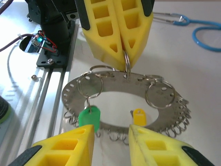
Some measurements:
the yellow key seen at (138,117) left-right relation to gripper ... right
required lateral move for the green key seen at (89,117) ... left
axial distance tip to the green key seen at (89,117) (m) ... 0.03
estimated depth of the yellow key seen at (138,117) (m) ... 0.23
